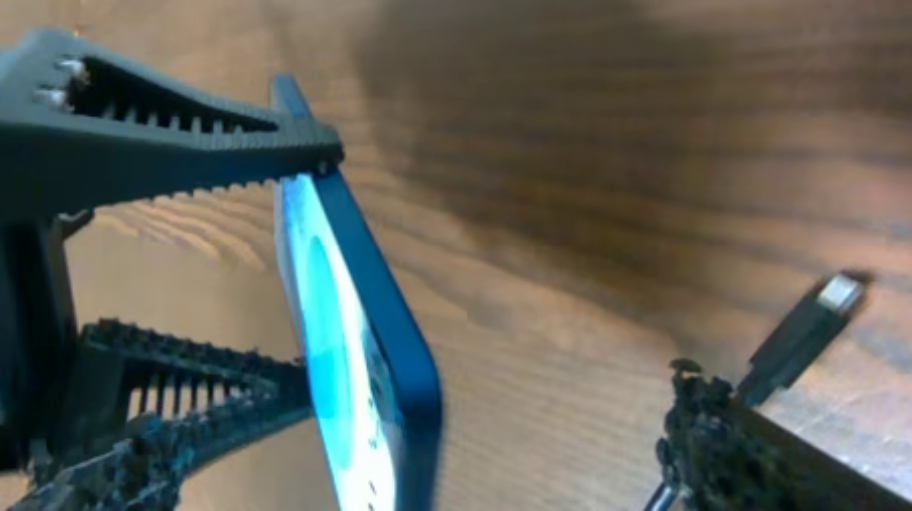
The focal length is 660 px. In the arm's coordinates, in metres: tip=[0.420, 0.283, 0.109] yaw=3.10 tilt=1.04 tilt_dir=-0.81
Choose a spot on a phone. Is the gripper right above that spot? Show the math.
Phone: at (373, 373)
Spot straight below the gripper: (403, 457)
Offset right in the image ≈ -0.009 m
Offset up in the image ≈ 0.013 m
Image right, in the arm's axes = (cos(yaw), sin(yaw)) = (cos(3.10), sin(3.10)) = (-0.999, 0.042)
Image up, in the arm's axes = (-sin(yaw), cos(yaw)) = (-0.042, -0.999)
Move = offset right × image right + offset up × image up = -0.009 × (-0.999, 0.042) + 0.013 × (-0.042, -0.999) = (0.008, -0.013) m
Target = tip + move = (0.420, 0.283) + (0.008, -0.013) = (0.428, 0.270) m
Length of the move = √(0.008² + (-0.013)²) = 0.015 m
Lined up (within 0.02 m)? 0.015 < 0.02, so yes
